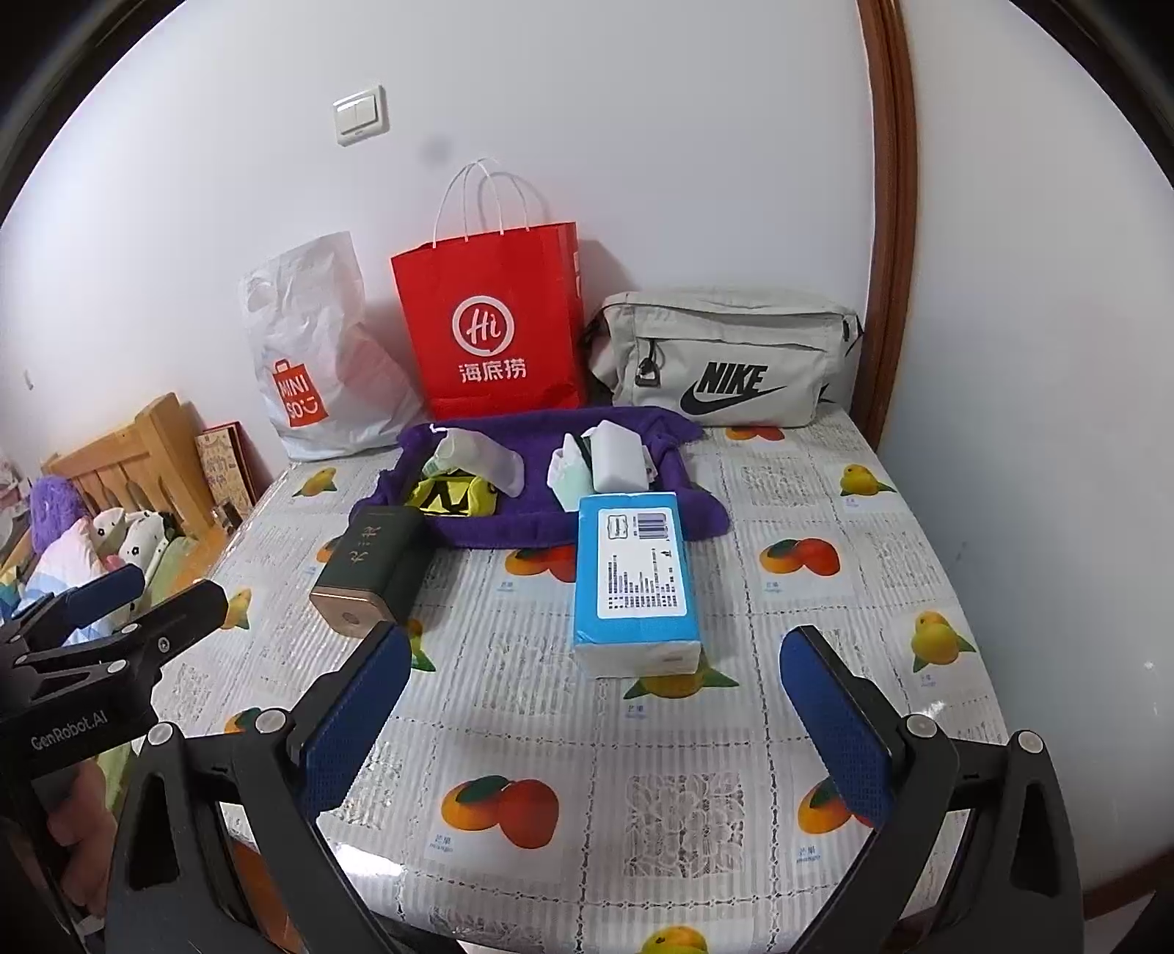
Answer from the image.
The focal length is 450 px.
(1) Would the gripper need to open wider for the Nike pouch than for the blue tissue pack?
Solution: yes
(2) Which would be more likely to stick out past the edges of a small coaster if placed on it, the Nike pouch or the blue tissue pack?
Solution: the Nike pouch
(3) Cropping slivers off the image's lower edge, which object is lost sooner, the blue tissue pack or the Nike pouch?
Solution: the blue tissue pack
(4) With y measured downward from the top of the image, whose center has the higher y number, the blue tissue pack or the Nike pouch?
Solution: the blue tissue pack
(5) Should the photographer's focus distance for the Nike pouch be set farther or nearer compared with that for the blue tissue pack?
Solution: farther
